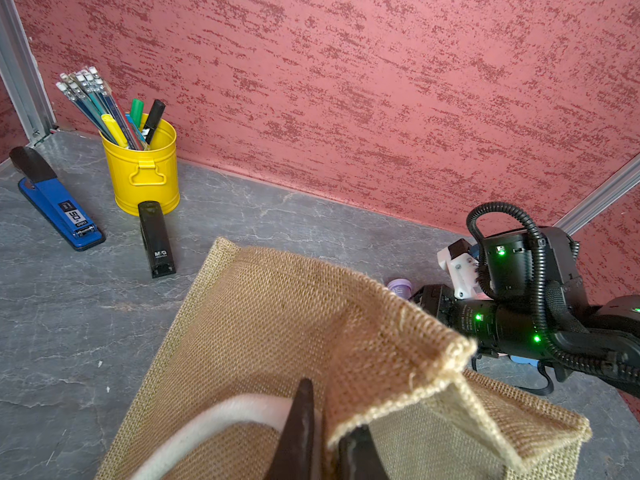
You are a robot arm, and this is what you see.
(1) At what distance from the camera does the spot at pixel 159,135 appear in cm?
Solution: about 42.9 centimeters
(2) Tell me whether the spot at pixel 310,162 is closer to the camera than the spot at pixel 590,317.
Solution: no
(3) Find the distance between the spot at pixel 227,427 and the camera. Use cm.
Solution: about 11.1 centimeters
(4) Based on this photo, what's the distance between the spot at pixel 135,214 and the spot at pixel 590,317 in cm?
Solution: about 56.7 centimeters
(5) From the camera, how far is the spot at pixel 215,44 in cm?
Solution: about 43.6 centimeters
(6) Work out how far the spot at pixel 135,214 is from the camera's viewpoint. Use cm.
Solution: about 42.8 centimeters
